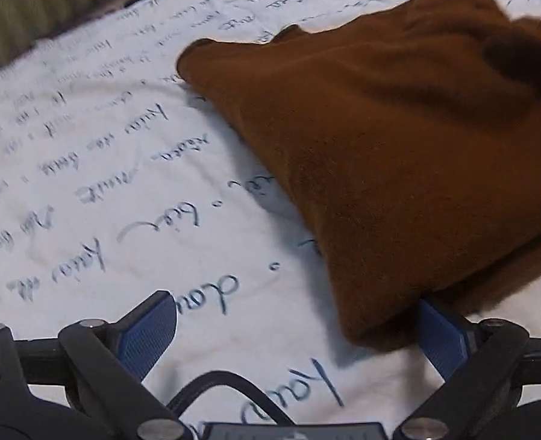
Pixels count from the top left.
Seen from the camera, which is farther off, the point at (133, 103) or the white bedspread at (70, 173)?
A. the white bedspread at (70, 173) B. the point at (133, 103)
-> B
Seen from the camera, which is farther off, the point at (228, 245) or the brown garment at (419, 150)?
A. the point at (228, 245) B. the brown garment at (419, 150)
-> A
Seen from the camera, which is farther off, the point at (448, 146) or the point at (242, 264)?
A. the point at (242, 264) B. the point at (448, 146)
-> A
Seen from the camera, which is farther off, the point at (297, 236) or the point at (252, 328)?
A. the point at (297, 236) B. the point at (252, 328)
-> A
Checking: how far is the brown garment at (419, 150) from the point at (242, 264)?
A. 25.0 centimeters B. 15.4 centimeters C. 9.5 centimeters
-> C
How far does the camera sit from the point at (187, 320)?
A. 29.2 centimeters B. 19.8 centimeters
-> B
